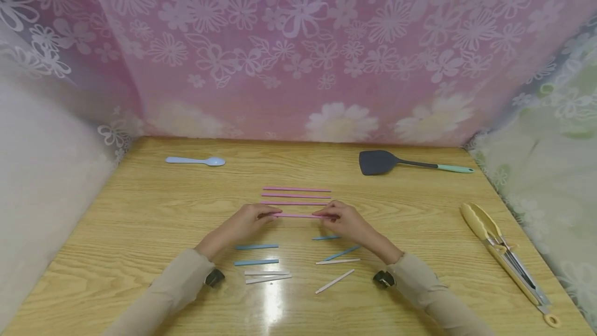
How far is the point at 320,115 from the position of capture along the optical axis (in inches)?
21.71

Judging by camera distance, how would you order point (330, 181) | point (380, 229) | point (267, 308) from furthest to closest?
1. point (330, 181)
2. point (380, 229)
3. point (267, 308)

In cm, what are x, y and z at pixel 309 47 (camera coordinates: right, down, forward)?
(3.1, -23.6, 39.6)

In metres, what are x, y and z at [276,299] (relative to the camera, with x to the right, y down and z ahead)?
(-0.029, 0.262, 0.404)

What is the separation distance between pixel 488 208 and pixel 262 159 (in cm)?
59.1

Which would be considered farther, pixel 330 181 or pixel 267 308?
pixel 330 181

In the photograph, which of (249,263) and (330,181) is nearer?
(249,263)

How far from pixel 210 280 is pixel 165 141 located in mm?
484

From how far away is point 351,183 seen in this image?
1.915 ft

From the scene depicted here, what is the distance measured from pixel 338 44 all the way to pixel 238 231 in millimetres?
406

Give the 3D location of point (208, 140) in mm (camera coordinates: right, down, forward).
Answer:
(-256, -94, 681)

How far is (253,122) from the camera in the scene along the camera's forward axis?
1.885 feet

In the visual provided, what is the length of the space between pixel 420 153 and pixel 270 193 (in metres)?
0.465

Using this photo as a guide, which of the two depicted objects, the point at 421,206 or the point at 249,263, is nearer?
the point at 249,263

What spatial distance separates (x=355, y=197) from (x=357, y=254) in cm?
14.7

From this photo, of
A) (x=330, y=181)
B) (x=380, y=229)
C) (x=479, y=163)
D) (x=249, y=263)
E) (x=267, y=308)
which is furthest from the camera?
(x=479, y=163)

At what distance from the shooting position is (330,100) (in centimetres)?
51.2

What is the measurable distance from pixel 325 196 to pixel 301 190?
0.060 m

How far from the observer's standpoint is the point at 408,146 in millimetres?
694

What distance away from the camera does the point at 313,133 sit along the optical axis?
0.611 metres

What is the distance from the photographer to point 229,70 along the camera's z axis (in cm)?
43.6

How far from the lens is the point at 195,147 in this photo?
0.659 m

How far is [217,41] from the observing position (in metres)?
0.385
